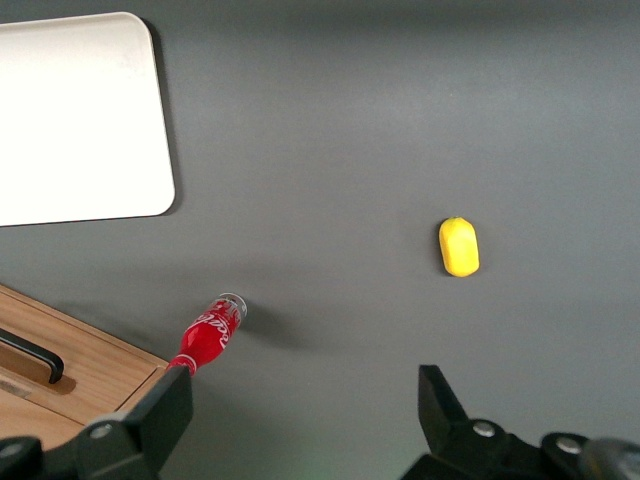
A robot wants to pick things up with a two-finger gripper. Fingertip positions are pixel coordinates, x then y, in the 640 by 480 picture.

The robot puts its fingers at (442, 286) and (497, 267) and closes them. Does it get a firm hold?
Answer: No

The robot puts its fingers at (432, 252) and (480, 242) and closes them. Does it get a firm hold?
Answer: Yes

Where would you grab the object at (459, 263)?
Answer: [[433, 250], [479, 240]]

